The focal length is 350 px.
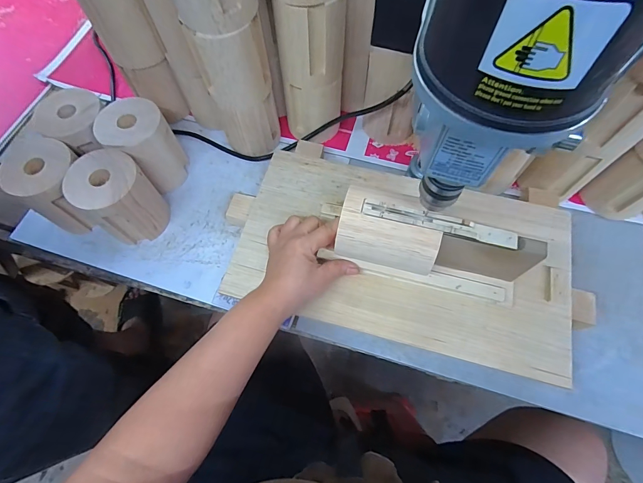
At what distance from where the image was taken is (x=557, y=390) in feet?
1.245

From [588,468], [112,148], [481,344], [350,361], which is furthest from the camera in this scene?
[350,361]

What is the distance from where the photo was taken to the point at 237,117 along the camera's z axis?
447 millimetres

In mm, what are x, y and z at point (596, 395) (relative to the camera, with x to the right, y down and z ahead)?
(301, 169, 386)

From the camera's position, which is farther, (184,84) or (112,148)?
(184,84)

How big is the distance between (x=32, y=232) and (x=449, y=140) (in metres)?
0.539

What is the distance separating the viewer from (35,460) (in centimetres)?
39.5

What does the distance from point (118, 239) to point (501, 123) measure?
1.512ft

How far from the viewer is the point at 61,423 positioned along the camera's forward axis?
1.372 feet

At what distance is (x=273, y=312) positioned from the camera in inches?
13.54

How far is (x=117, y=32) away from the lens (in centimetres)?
42.1

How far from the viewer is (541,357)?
1.214ft

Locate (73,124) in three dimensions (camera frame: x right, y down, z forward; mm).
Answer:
(-305, -144, 432)

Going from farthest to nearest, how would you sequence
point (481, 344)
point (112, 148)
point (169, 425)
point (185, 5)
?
point (112, 148)
point (481, 344)
point (185, 5)
point (169, 425)

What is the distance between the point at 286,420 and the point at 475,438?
28.6 cm

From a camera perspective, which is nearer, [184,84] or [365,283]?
[365,283]

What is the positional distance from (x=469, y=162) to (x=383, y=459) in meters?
0.318

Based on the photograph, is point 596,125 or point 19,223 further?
point 19,223

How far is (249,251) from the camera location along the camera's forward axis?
1.411 feet

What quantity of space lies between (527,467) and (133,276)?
0.568m

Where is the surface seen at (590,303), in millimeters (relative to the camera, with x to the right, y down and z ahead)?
(299, 69, 390)

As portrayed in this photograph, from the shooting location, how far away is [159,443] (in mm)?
261

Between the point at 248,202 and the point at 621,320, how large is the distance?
469 mm
